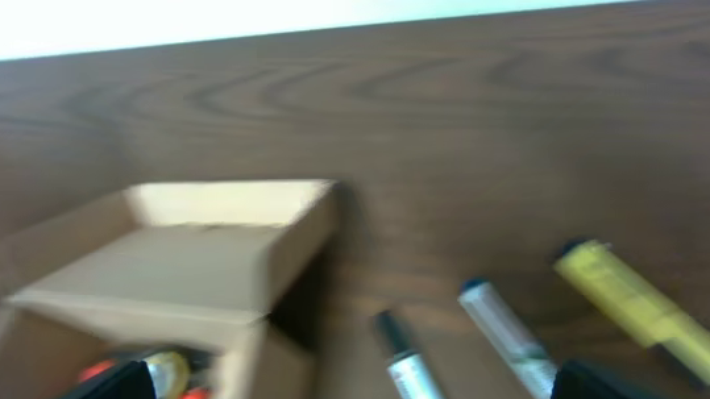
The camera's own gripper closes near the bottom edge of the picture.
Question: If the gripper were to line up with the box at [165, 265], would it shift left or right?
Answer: left

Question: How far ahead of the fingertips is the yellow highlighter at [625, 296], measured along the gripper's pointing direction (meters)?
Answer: 0.176 meters

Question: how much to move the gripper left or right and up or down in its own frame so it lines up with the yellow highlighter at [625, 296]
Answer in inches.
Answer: right by 7.4 inches, down by 3.4 inches

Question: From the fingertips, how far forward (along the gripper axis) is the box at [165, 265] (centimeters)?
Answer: 19.5 centimeters

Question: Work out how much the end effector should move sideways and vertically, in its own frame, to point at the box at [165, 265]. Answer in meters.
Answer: left by 0.132 meters, down by 0.075 meters

